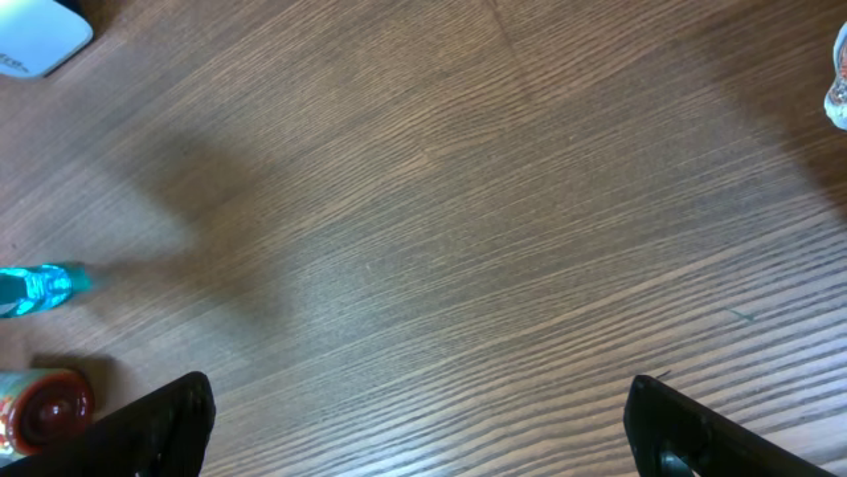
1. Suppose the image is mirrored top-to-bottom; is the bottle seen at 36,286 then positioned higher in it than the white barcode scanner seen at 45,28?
Yes.
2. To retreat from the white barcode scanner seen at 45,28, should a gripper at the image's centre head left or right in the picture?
Right.
